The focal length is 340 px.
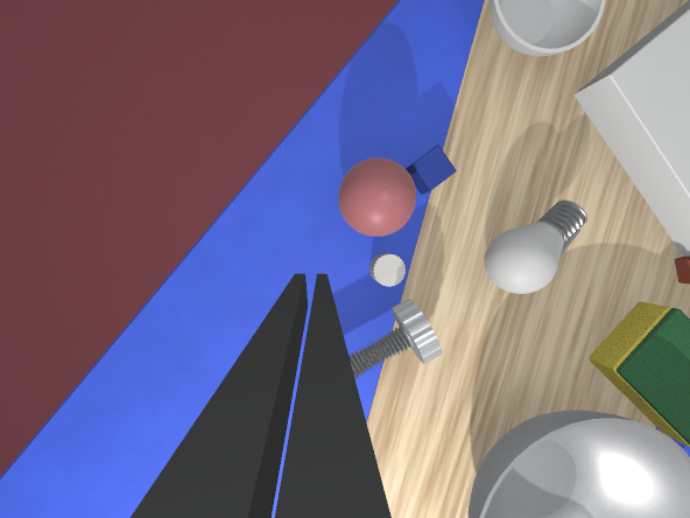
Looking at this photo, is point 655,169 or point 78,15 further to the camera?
point 78,15

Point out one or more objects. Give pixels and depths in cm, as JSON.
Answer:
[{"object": "cube", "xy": [430, 169], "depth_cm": 25.5}, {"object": "bulb", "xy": [533, 250], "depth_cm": 24.1}, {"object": "bowl", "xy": [546, 13], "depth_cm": 27.7}, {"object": "cap", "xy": [387, 270], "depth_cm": 26.5}, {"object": "ball", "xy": [377, 197], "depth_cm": 22.2}, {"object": "bolt", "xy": [400, 340], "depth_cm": 25.5}]

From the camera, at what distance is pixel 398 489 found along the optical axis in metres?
0.294

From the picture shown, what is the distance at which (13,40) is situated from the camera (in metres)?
0.918

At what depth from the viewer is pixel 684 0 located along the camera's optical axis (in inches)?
11.51

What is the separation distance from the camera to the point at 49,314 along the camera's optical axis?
969mm

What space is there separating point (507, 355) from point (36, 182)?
1.238 metres

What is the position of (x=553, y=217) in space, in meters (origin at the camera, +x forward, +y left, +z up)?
(0.259, -0.158, 0.032)

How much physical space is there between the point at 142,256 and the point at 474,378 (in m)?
0.992

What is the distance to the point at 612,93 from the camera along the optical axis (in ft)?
0.854

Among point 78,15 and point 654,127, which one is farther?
point 78,15

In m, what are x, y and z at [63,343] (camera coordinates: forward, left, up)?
(0.977, 0.821, -0.246)

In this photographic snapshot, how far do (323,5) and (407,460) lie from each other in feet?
3.798

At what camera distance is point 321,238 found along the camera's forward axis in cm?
27.6

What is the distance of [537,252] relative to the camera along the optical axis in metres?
0.240

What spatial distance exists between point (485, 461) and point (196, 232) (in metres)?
0.945

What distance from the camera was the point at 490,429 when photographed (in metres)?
0.299
